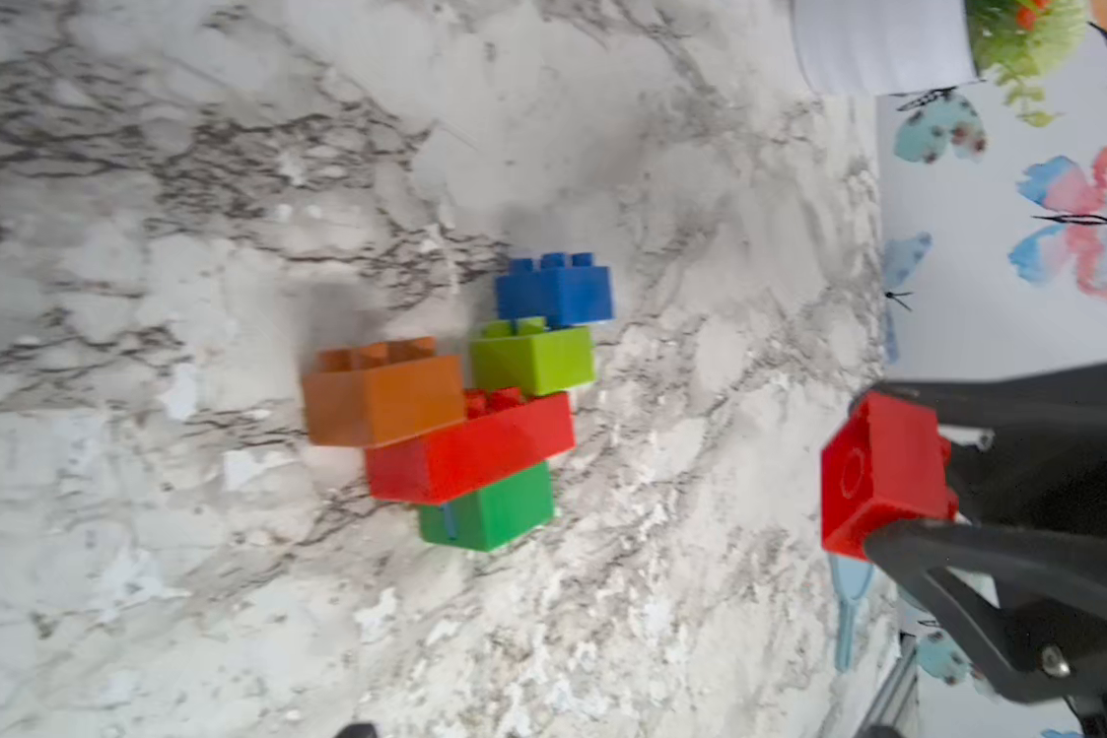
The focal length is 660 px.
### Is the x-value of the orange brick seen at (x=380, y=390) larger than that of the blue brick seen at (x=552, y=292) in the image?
no

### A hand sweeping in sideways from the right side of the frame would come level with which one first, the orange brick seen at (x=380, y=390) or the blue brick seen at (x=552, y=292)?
the blue brick

